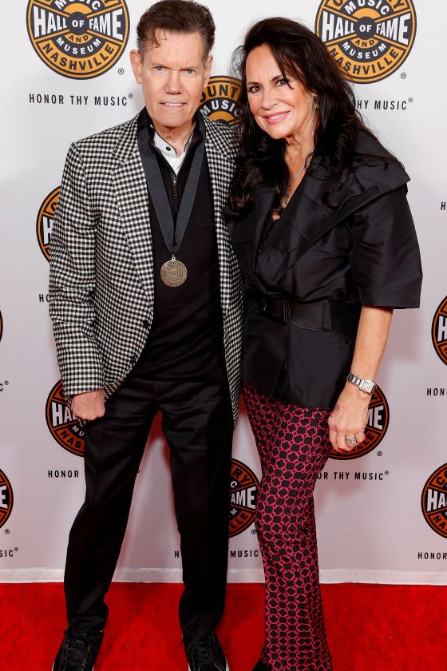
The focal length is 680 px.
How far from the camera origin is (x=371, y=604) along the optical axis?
8.35ft

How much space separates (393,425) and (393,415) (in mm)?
39

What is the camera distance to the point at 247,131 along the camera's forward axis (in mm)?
1981

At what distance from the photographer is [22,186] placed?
231 centimetres

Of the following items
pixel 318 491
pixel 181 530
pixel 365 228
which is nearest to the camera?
pixel 365 228

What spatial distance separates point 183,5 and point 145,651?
1.98 metres

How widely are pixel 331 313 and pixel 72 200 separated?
779 mm

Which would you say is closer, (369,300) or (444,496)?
(369,300)

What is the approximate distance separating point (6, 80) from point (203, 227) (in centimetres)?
87

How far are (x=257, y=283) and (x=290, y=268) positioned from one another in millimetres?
127

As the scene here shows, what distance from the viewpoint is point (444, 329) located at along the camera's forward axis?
2.45 metres

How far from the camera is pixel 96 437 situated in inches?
80.6

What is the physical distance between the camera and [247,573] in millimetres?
2684

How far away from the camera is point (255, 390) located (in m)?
2.01

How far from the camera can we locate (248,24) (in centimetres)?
219

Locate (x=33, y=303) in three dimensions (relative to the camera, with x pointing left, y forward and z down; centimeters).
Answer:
(67, 241, -11)

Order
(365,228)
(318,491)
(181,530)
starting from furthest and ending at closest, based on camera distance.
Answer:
1. (318,491)
2. (181,530)
3. (365,228)

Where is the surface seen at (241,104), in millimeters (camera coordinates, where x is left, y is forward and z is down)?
(-51, 1996, -663)

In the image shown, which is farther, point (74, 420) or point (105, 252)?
point (74, 420)

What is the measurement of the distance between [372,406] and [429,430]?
243 mm

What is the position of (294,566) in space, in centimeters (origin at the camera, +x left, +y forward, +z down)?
(-20, 186, 64)

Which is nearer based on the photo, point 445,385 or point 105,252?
point 105,252

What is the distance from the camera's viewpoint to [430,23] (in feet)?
7.25
